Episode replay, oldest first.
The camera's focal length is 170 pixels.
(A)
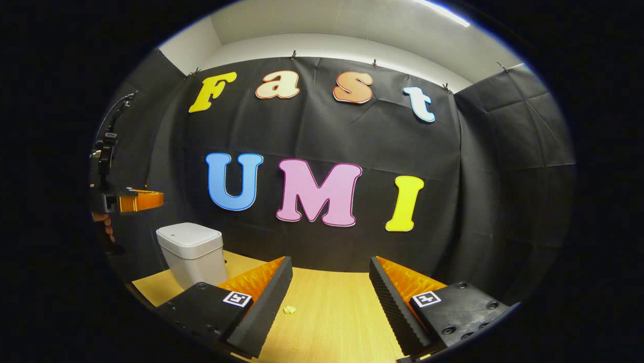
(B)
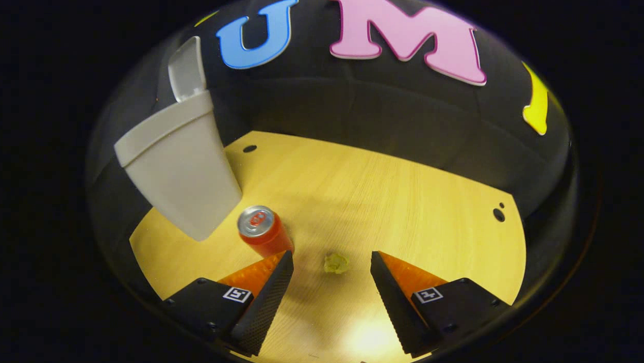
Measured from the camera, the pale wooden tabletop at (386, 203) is 0.332 meters away.
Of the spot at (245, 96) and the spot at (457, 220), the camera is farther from the spot at (245, 96).
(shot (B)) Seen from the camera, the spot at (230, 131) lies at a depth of 0.565 meters.
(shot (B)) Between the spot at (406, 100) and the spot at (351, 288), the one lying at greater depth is the spot at (406, 100).
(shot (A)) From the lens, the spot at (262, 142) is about 0.733 meters away.
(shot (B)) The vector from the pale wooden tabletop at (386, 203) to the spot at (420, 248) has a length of 0.129 meters.
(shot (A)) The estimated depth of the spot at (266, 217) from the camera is 0.736 meters.
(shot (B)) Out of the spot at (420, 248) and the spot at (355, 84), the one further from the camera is the spot at (355, 84).
